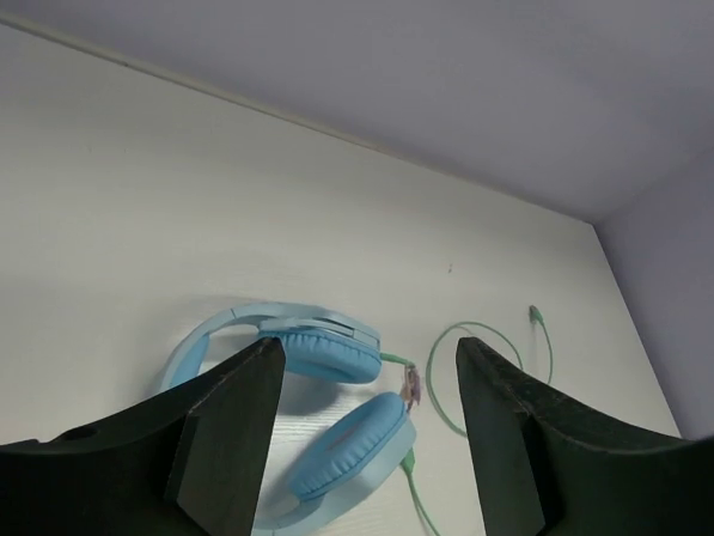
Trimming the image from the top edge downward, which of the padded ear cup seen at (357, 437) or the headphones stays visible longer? the padded ear cup
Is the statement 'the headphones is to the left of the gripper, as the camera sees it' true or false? true
